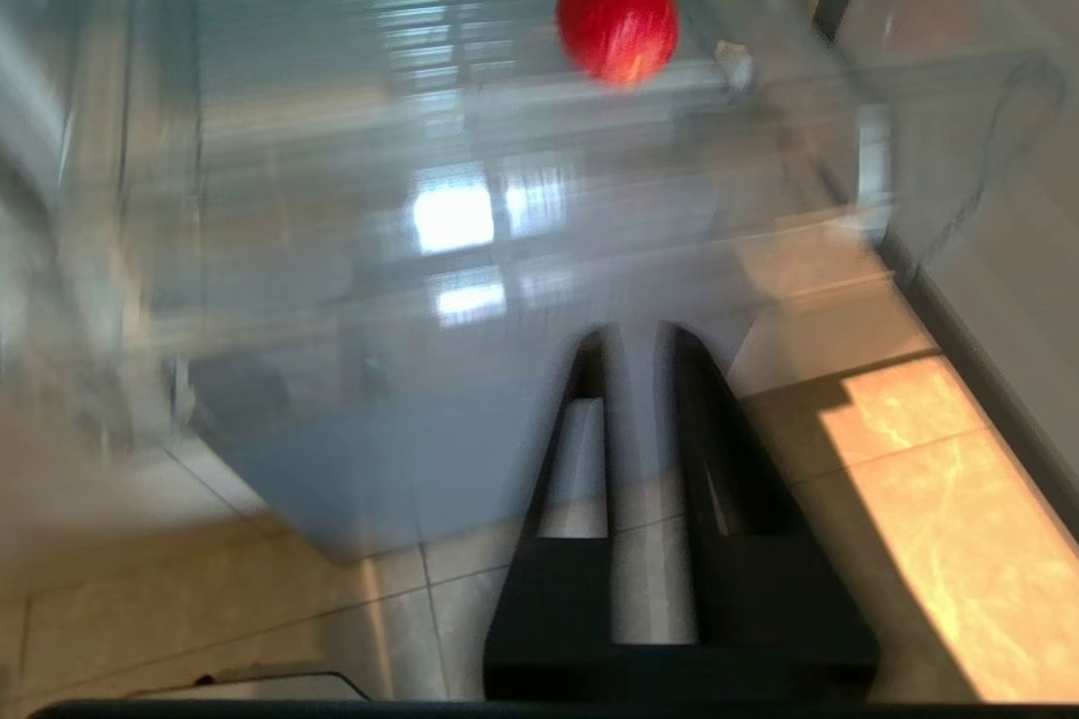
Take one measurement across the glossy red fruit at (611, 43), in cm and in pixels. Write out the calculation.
Actual span ≈ 7.8 cm
Edge pixels: (562, 43), (676, 43)
Span in pixels = 676 − 562 = 114 px
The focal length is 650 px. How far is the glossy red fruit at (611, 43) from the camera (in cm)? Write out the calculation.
Depth = focal length × actual span ÷ span in pixels = 650 × 7.8 ÷ 114 = 44.5 cm
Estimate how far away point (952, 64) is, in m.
0.37
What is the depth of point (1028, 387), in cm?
37.5
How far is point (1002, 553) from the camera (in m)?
1.21
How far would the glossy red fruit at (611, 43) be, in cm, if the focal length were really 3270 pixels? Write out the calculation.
Depth = focal length × actual span ÷ span in pixels = 3270 × 7.8 ÷ 114 = 223.7 cm
